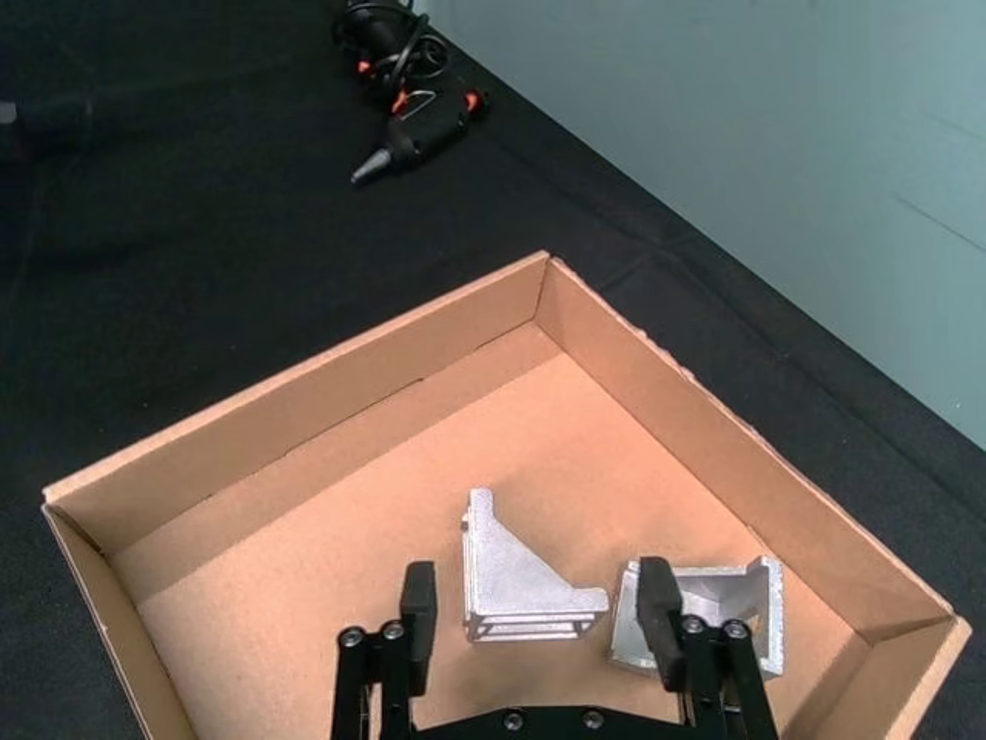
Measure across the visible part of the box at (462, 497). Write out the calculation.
Real span: about 24.6 cm
Endpoints: (46, 497), (826, 497)
Span in pixels = 826 - 46 = 780 px
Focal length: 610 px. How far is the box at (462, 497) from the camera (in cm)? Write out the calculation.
Depth = focal length * real span / span in pixels = 610 * 24.6 / 780 = 19.2 cm
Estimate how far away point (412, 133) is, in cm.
34.2
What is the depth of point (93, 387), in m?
0.237
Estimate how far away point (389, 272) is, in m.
0.301
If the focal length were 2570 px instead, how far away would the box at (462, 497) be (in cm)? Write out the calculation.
Depth = focal length * real span / span in pixels = 2570 * 24.6 / 780 = 81.1 cm
